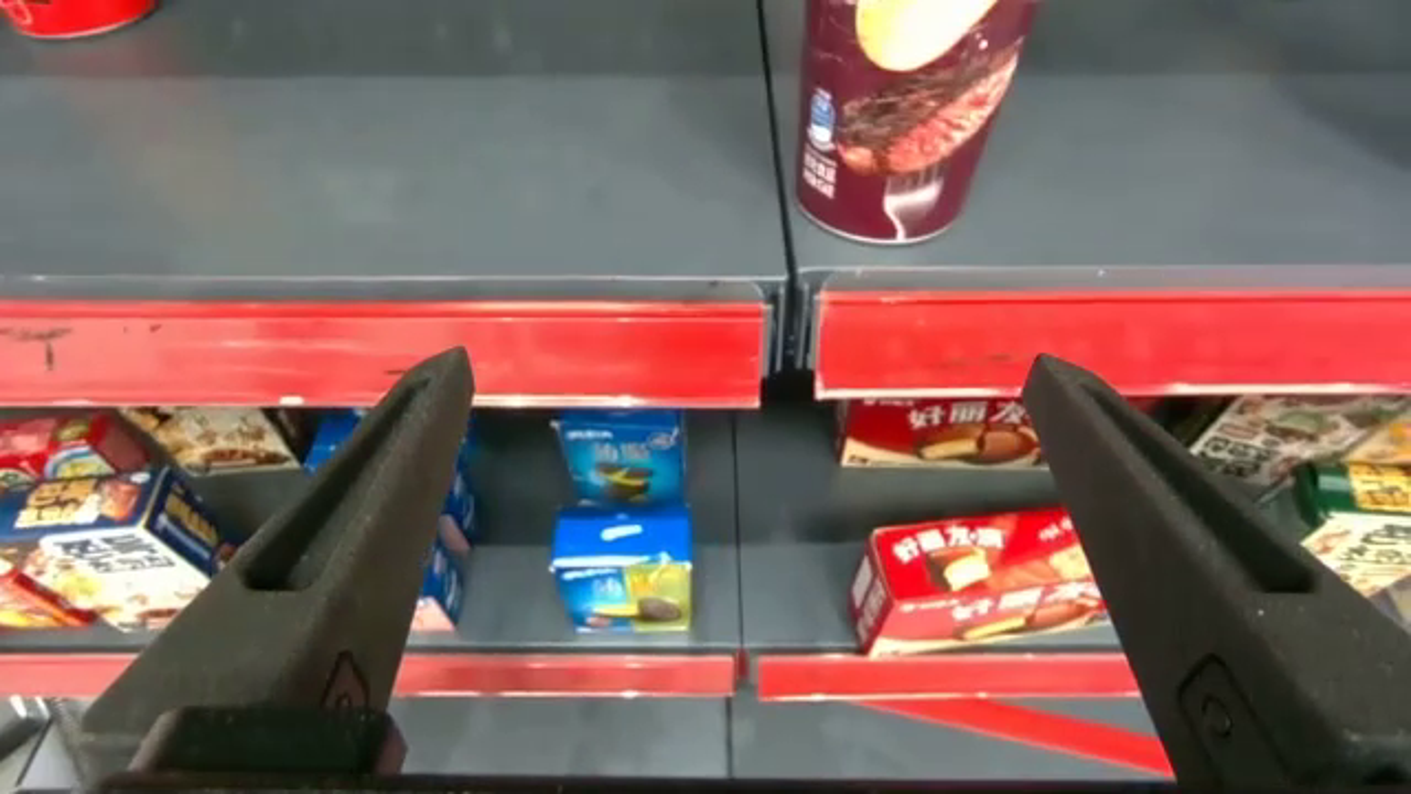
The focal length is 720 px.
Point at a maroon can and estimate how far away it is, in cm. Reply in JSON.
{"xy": [909, 58], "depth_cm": 21.5}
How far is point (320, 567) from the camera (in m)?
0.079
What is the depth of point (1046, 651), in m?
0.564
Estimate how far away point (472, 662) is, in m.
0.570
